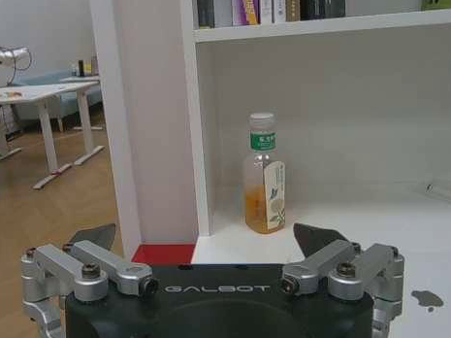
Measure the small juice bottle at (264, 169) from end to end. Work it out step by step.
True size: about 20.1 cm
Edges: (264, 113), (264, 233)
Apparent size = 233 - 113 = 120 px
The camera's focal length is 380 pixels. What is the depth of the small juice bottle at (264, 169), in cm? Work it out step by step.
Distance = focal length * true size / apparent size = 380 * 20.1 / 120 = 63.7 cm
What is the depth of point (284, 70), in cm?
77.4
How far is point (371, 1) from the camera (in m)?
0.709
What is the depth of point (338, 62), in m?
0.752
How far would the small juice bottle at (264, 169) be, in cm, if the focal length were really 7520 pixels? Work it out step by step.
Distance = focal length * true size / apparent size = 7520 * 20.1 / 120 = 1259.6 cm
